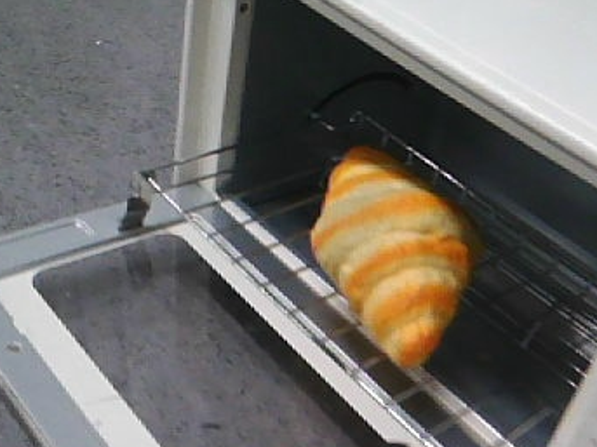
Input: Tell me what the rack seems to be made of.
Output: It seems to be made of shiny metal wire.
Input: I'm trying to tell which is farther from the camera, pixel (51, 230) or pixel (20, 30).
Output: pixel (20, 30)
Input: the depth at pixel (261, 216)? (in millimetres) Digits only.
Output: 523
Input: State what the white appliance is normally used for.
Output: Toasting or baking food
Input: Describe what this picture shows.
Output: A croissant, possibly a toy one, sits on the wire rack of a white toaster oven with its door open, on a speckled grey surface.
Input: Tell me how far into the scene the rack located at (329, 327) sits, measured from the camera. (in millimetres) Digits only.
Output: 450
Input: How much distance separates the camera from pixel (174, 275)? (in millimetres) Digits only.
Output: 527
